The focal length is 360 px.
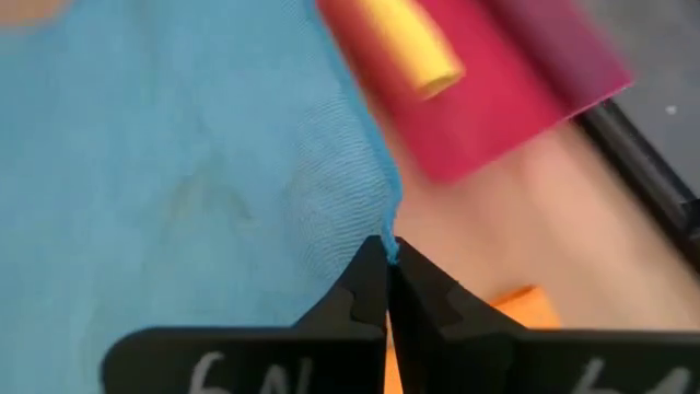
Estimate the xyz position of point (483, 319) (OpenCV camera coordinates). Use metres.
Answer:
(0.023, 0.021, 0.060)

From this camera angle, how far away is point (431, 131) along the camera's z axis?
0.33 m

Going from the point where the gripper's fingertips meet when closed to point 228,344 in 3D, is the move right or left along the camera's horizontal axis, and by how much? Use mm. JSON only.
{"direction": "left", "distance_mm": 23}

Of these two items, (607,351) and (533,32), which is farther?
(533,32)

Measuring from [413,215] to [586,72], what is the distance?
0.674ft

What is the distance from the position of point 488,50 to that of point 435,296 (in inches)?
14.58

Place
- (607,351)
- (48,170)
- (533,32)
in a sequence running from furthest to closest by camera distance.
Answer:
1. (533,32)
2. (48,170)
3. (607,351)

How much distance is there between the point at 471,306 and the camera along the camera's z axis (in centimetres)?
6.5

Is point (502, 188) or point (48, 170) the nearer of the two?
point (48, 170)

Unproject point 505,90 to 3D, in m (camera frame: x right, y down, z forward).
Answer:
(0.158, -0.104, 0.357)

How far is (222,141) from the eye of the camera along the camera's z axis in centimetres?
25.4

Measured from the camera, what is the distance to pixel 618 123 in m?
0.37

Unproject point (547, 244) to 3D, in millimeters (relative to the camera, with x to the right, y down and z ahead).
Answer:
(174, 45, 309)

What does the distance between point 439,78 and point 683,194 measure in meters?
0.29

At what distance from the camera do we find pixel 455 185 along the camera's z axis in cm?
31.3

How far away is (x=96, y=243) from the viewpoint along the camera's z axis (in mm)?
236

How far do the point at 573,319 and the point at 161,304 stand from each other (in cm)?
31.4

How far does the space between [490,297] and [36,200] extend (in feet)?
1.11

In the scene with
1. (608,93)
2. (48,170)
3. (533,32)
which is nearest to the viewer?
(48,170)

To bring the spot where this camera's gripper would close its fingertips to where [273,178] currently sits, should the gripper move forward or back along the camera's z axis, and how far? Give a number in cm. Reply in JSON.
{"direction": "forward", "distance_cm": 12.1}

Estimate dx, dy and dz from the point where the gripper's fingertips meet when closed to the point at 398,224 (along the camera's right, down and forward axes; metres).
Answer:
(0.030, 0.007, 0.181)

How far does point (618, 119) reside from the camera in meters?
0.37

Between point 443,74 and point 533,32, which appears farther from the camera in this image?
point 533,32

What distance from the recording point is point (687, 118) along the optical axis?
0.41 metres

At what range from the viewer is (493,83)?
358 mm

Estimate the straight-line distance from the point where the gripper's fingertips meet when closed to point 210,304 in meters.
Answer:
0.16

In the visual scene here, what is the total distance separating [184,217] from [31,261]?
98 millimetres
